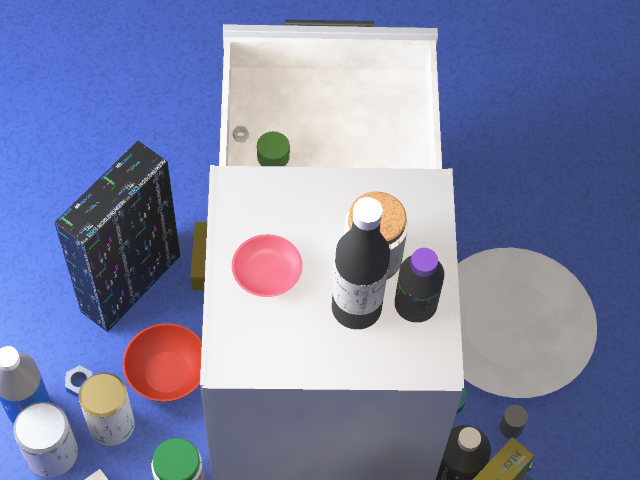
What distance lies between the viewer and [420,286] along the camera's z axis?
60.51 inches

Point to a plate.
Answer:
(523, 323)

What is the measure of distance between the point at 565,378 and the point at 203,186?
0.640 meters

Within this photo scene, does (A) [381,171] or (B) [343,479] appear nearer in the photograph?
(A) [381,171]

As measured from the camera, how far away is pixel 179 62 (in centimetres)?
228.3

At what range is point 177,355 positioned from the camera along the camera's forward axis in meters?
2.023

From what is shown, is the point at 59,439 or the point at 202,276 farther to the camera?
the point at 202,276

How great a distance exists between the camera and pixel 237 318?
1606mm

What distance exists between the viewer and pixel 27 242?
2.112 m

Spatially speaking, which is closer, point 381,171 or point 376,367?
point 376,367

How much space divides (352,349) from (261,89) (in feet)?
1.455

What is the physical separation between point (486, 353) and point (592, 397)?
16.8cm

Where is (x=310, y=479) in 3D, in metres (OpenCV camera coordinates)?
(-0.013, 0.325, 1.845)

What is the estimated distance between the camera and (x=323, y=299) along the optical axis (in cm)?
162.1

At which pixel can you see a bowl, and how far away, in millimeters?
[267, 265], 1636 millimeters

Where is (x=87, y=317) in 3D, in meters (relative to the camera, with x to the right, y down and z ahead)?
(-0.351, 0.117, 2.054)

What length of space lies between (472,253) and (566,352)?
0.216m

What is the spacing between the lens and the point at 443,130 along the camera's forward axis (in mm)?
2232

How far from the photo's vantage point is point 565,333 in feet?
6.742
